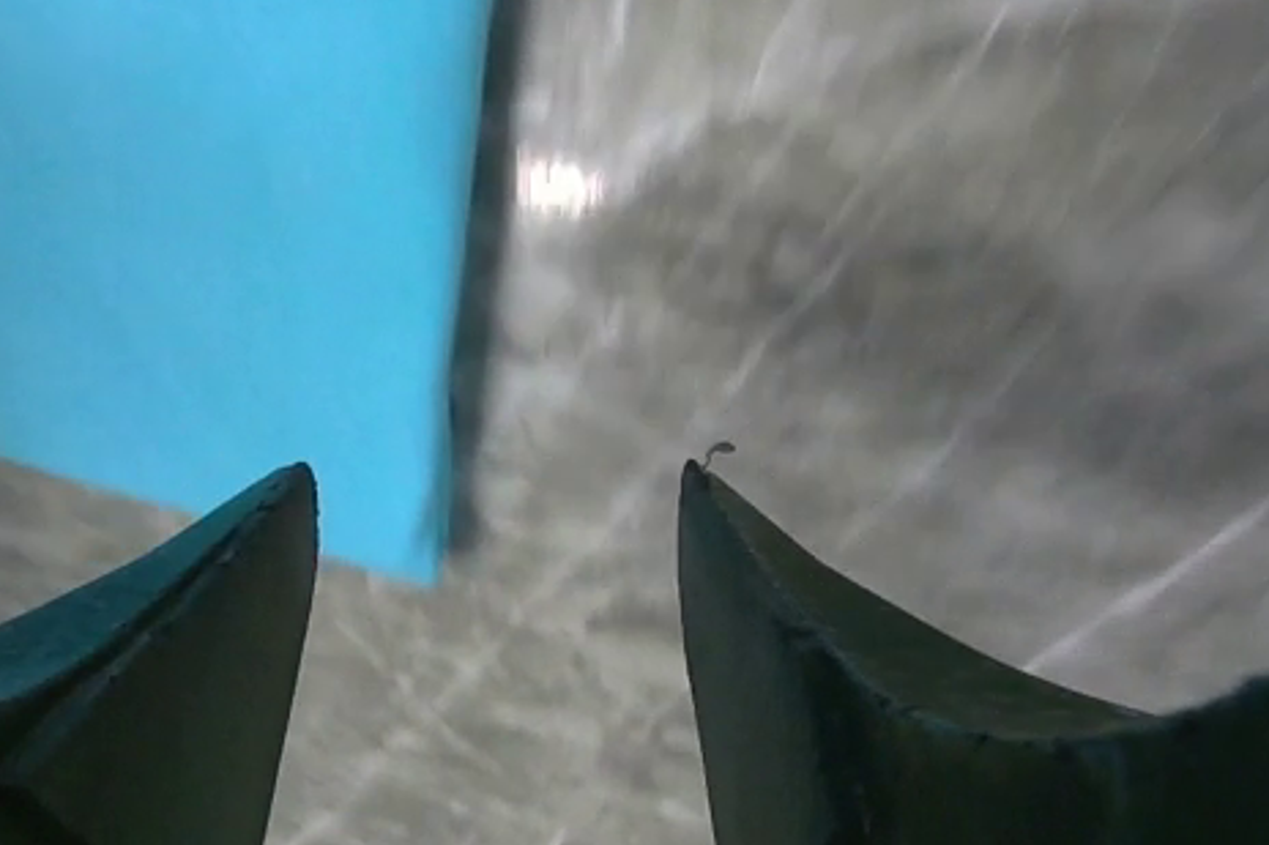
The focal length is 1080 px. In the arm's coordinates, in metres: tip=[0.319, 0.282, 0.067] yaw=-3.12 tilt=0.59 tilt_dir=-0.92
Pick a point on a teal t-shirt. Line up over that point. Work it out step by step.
Teal t-shirt: at (99, 69)
Spot straight below the gripper: (616, 353)
Error right in the image ≈ -0.096 m
Error up in the image ≈ 0.048 m
Image right, in the arm's axes = (cos(yaw), sin(yaw)) = (cos(-3.12), sin(-3.12)) = (-1.000, -0.022)
Image up, in the arm's axes = (-sin(yaw), cos(yaw)) = (0.022, -1.000)
Move = error right × image right + error up × image up = -0.096 × (-1.000, -0.022) + 0.048 × (0.022, -1.000) = (0.097, -0.046) m
Target = tip + move = (0.319, 0.282) + (0.097, -0.046) = (0.416, 0.236) m
Length of the move = √(0.097² + (-0.046)²) = 0.107 m
Already lined up (within 0.02 m)? 0.107 ≥ 0.02, so no
